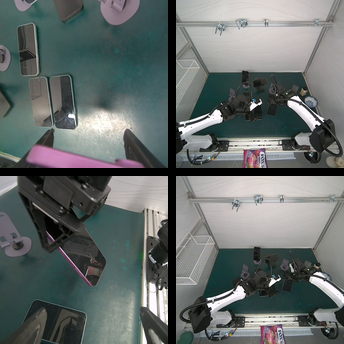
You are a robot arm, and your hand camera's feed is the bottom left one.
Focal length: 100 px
wrist-cam gripper alignment to the purple-edged phone at (85, 261): left: 1.2 centimeters, up: 0.6 centimeters
claw tip to the flat phone at (59, 324) distance: 18.9 centimeters
measured depth of the purple-edged phone at (85, 261): 17.4 centimeters
the lilac stand at (6, 235) in-plane end effector correction: left: 24.8 centimeters, up: 1.8 centimeters
fingertips to the lilac stand at (6, 235) along approach axis: 21.9 centimeters
